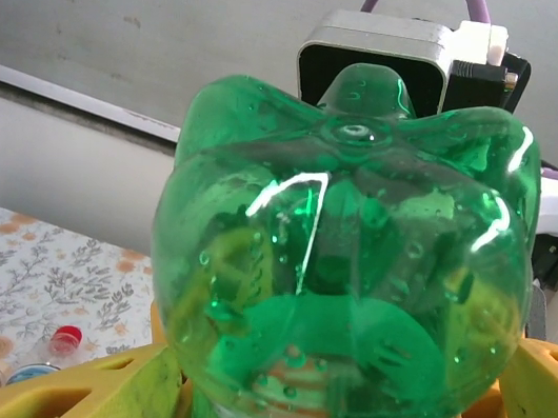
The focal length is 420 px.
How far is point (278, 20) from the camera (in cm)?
67.1
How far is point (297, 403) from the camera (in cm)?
7.0
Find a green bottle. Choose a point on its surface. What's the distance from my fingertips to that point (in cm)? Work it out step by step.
Where the fingertips would meet: at (339, 362), depth ≈ 9.3 cm
Green bottle: at (343, 241), depth ≈ 6.7 cm
Ahead = object depth - fingertip depth = 6.7 - 9.3 = -2.6 cm
Right of the fingertips ≈ 0.0 cm
Down from the fingertips ≈ -2.9 cm
Total distance = √(ahead² + right² + down²) = √((-2.6)² + 0.0² + (-2.9)²) = 3.9 cm
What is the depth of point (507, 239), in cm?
7.1
